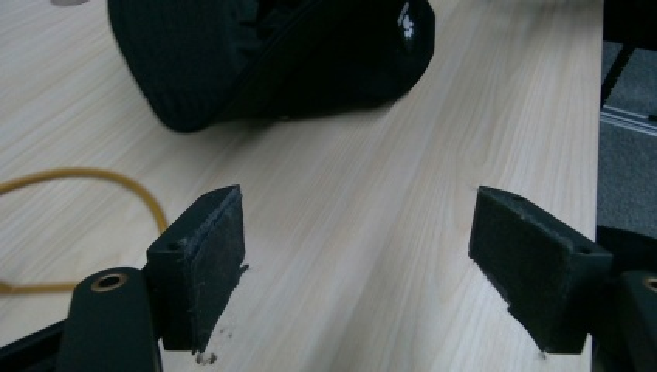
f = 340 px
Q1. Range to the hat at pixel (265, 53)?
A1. 6.6 inches

